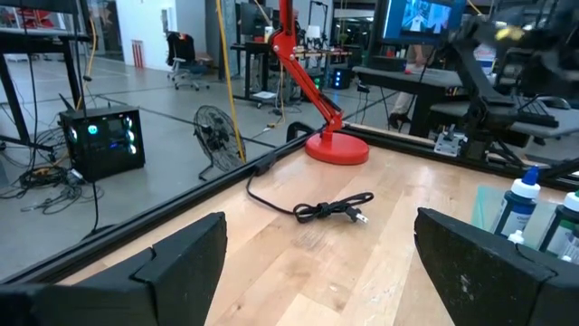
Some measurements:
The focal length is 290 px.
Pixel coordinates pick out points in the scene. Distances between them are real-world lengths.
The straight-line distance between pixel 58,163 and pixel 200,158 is 1.07 metres.
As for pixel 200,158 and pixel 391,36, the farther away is pixel 200,158.
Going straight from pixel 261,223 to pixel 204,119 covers 2.08 metres.
